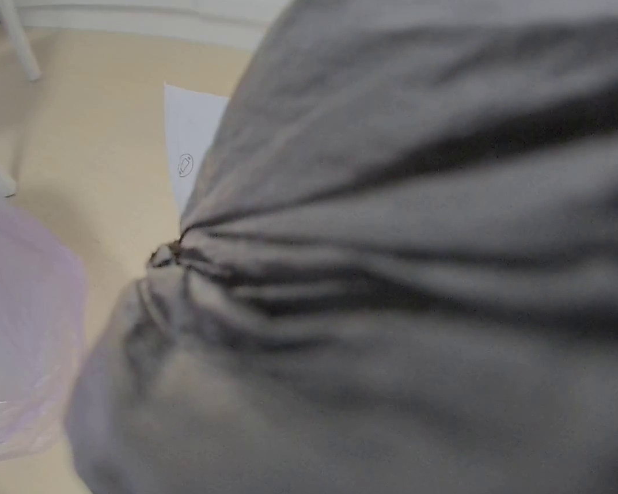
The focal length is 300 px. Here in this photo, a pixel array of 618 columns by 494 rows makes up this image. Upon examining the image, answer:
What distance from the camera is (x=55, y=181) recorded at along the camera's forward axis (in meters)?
0.377

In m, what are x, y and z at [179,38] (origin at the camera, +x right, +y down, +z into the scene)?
(-0.319, -0.497, 0.574)

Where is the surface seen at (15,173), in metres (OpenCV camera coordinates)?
(-0.509, -0.099, 0.368)

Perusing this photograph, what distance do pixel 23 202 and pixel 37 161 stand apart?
0.089 m

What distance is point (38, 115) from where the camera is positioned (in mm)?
425

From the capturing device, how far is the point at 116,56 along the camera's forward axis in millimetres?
525

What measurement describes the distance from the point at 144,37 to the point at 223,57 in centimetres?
25.5

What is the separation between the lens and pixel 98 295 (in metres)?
0.326

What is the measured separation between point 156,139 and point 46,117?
278 mm

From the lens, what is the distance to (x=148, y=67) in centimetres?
51.6

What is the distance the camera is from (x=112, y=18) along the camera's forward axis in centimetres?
53.5

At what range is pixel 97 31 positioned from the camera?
56.5cm

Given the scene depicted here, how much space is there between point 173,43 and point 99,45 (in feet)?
0.701

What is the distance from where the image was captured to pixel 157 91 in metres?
0.488

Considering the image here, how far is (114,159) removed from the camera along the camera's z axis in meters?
0.410

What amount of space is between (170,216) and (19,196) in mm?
283

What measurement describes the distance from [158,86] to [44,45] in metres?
0.505

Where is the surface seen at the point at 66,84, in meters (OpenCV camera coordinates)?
(-0.539, -0.331, 0.469)
